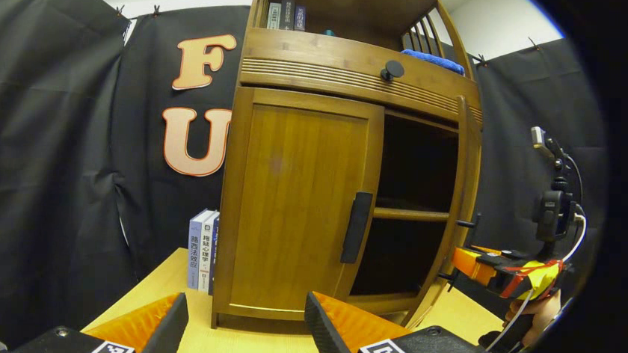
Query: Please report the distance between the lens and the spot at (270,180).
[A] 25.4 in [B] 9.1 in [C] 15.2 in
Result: [C] 15.2 in
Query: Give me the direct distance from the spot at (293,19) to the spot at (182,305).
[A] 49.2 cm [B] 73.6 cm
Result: [B] 73.6 cm
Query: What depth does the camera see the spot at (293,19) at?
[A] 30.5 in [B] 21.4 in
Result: [B] 21.4 in
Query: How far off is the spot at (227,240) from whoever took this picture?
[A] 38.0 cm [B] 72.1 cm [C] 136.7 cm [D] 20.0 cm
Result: [A] 38.0 cm
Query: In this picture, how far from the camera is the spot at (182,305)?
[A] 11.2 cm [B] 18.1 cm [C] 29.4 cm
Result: [A] 11.2 cm
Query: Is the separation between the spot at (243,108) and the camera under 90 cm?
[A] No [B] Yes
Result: [B] Yes
